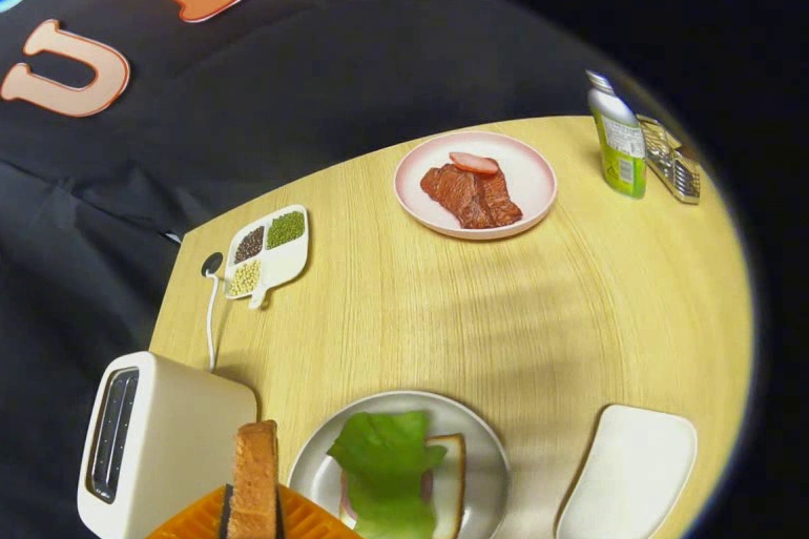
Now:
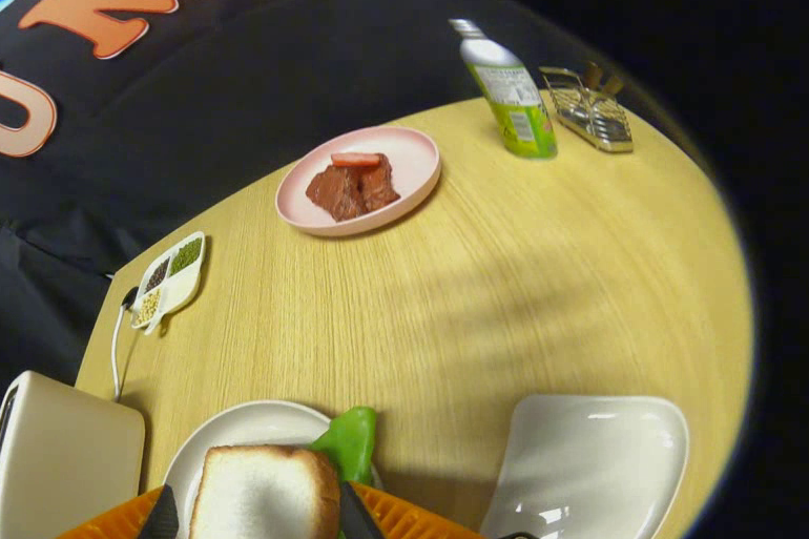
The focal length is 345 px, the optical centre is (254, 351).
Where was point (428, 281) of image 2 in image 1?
[544, 295]
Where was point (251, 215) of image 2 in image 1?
[355, 196]
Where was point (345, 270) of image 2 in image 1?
[469, 272]
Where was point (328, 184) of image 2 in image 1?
[450, 185]
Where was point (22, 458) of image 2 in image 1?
[152, 444]
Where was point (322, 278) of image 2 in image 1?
[446, 275]
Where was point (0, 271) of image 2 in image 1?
[55, 232]
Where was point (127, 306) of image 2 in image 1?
[214, 273]
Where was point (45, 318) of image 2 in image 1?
[105, 280]
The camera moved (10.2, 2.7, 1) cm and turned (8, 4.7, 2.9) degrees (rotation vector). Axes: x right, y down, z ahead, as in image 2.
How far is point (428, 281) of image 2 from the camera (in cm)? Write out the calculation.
Same point in image 1: (544, 295)
Lens distortion: too large to triangulate
Depth by eye ≈ 24.1 cm
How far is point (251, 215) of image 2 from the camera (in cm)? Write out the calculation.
Same point in image 1: (355, 196)
Lens distortion: too large to triangulate
Depth by eye ≈ 47.8 cm
